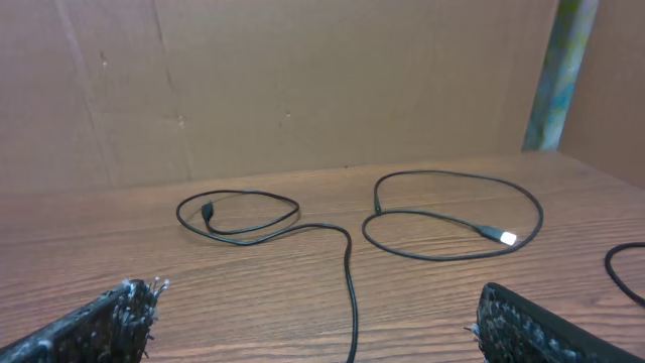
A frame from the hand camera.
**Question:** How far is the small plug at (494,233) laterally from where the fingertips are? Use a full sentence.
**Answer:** Measured left/right from the fingertips, the small plug at (494,233) sits 21.9 cm to the right.

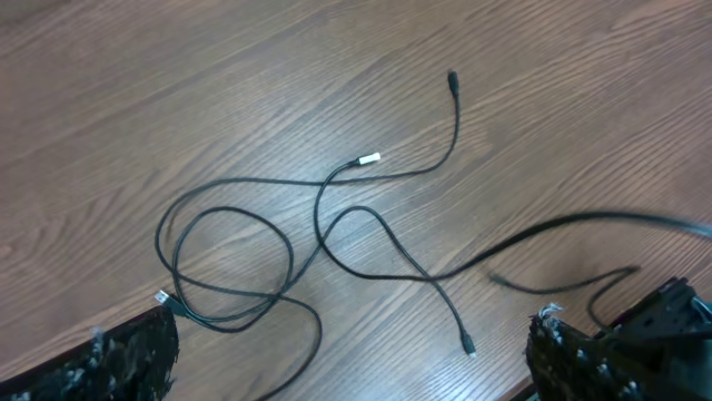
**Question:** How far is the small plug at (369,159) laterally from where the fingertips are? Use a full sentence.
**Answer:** Measured left/right from the fingertips, the small plug at (369,159) sits 1.6 cm to the right.

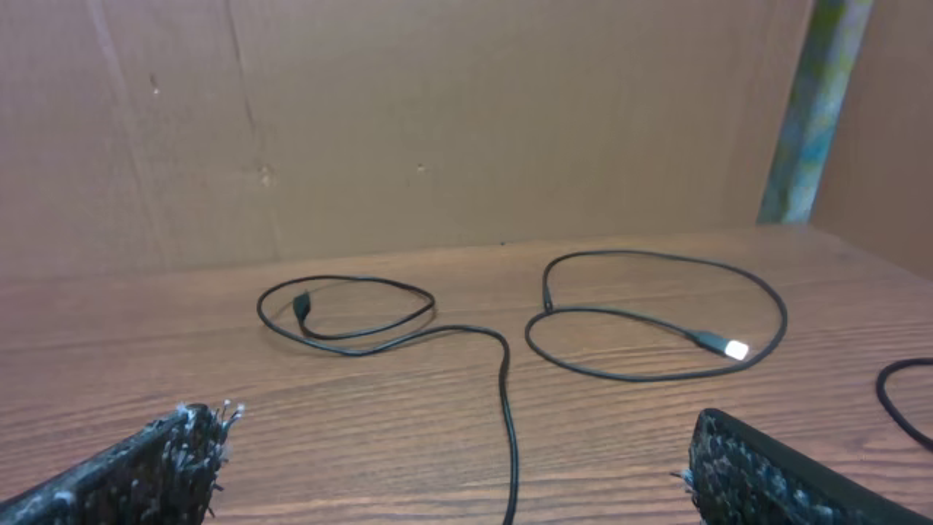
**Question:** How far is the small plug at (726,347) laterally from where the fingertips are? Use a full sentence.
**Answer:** Measured left/right from the fingertips, the small plug at (726,347) sits 22.8 cm to the right.

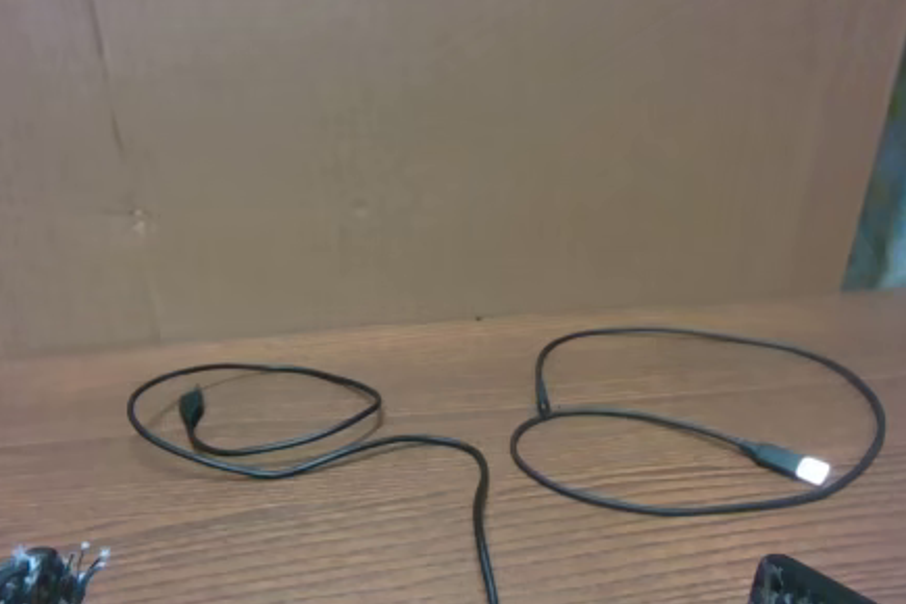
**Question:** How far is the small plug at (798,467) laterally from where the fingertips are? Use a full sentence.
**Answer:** Measured left/right from the fingertips, the small plug at (798,467) sits 22.7 cm to the right.

